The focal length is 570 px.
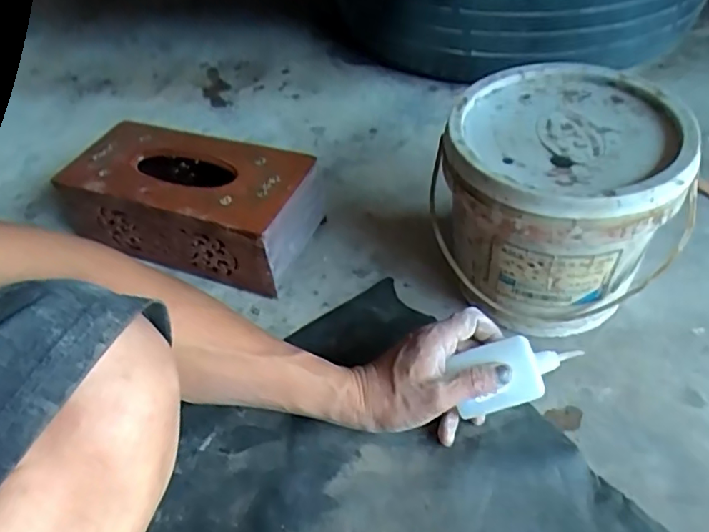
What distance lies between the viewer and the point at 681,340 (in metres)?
0.505

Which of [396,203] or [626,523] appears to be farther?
[396,203]

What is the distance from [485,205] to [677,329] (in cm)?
23.4

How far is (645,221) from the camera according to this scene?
0.409 metres

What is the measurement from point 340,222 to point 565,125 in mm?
273

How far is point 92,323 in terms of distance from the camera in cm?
27.2

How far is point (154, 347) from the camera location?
30.3 cm

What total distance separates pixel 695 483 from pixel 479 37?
23.71 inches

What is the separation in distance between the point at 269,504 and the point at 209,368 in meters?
0.122

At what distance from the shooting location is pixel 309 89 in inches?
34.44

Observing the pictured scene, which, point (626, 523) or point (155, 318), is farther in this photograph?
point (626, 523)

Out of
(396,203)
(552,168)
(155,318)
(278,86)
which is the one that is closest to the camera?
(155,318)

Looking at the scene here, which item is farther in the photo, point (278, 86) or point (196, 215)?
point (278, 86)

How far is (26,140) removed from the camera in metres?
0.830

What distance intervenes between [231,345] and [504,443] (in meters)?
0.232

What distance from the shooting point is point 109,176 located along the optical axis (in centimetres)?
59.2

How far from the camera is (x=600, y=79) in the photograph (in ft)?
1.615

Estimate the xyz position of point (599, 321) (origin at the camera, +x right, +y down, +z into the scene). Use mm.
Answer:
(223, 50, 517)

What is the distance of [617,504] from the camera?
1.381ft

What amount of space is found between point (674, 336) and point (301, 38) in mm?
806

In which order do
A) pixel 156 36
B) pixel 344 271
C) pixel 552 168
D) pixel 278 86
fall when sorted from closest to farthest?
pixel 552 168 → pixel 344 271 → pixel 278 86 → pixel 156 36

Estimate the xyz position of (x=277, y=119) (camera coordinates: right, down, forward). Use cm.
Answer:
(-10.9, -20.9, 80.8)

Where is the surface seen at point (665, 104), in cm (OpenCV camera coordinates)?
(24.9, -13.0, 45.5)
